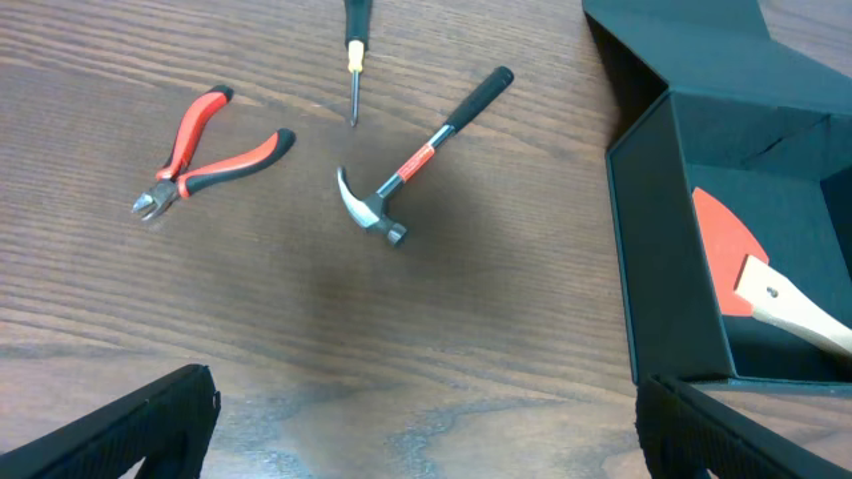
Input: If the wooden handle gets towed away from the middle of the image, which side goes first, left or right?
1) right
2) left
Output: 1
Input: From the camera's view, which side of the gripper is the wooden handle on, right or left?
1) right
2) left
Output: 1
